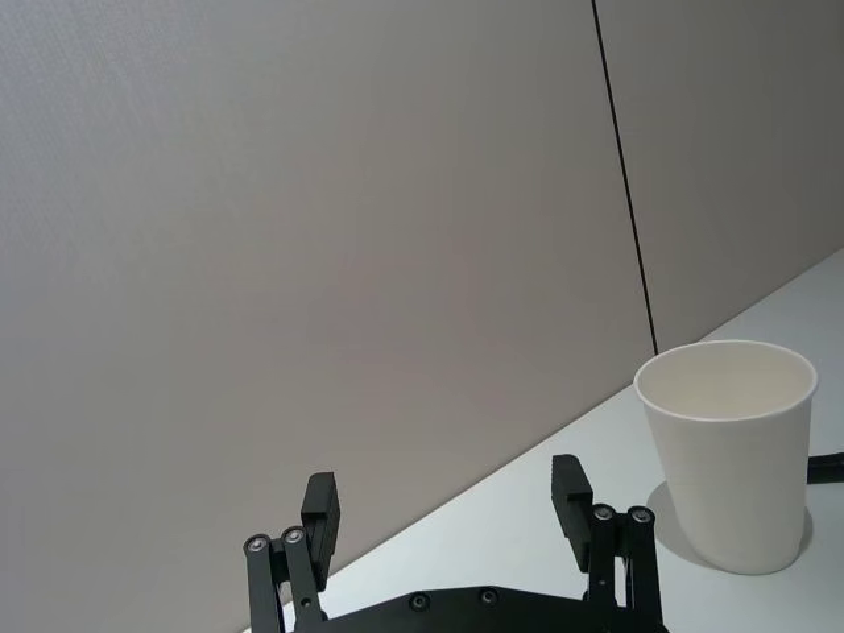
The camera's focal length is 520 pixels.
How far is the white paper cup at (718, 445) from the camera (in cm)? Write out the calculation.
Physical size ≈ 12.6 cm
Edge pixels: (708, 560), (729, 340)
Size in pixels = sqrt((729 - 708)^2 + (560 - 340)^2) = 221 px
Depth = focal length * physical size / size in pixels = 520 * 12.6 / 221 = 29.6 cm
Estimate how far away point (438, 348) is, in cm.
40.8
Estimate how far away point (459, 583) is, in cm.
35.0
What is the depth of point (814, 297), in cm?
56.8
